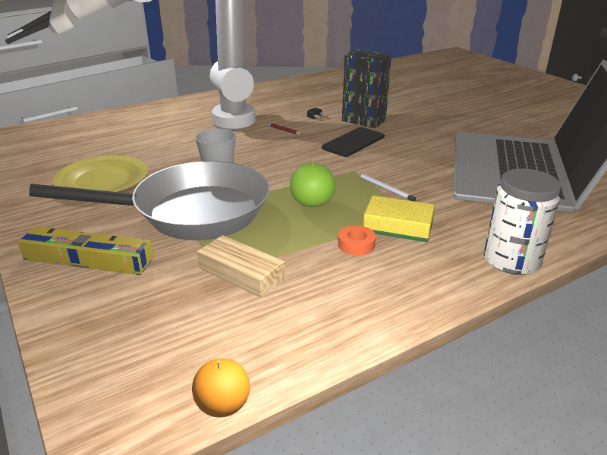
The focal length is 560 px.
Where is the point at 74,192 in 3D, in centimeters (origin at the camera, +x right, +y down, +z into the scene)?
(-39.0, -6.0, 95.3)

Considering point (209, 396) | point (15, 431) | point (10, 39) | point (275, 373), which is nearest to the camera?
point (209, 396)

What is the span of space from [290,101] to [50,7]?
822 mm

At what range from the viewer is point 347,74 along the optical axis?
1.334m

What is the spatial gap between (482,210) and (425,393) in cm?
65.2

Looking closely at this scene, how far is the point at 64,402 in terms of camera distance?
64.4cm

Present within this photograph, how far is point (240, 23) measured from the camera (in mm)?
1255

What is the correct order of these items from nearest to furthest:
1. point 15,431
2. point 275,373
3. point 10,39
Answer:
point 275,373 < point 10,39 < point 15,431

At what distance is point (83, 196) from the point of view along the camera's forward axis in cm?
95.6

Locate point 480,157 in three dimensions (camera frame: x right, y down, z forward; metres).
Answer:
(0.377, -0.150, 1.191)

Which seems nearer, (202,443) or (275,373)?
(202,443)

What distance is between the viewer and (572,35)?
7.314 feet

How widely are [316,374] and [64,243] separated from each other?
1.479 feet

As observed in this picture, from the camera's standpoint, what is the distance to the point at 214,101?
60.11 inches

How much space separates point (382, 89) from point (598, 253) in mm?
633

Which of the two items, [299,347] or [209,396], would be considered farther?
[299,347]

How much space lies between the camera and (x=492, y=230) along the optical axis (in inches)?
33.44

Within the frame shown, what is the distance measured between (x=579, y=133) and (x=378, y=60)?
1.497ft

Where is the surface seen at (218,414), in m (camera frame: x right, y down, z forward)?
(-0.092, 0.202, 0.603)

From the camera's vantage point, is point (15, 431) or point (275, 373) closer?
point (275, 373)

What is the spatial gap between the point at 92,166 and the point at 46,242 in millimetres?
332

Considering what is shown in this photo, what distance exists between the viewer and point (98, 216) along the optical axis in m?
1.001

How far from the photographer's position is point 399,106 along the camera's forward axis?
149.4cm
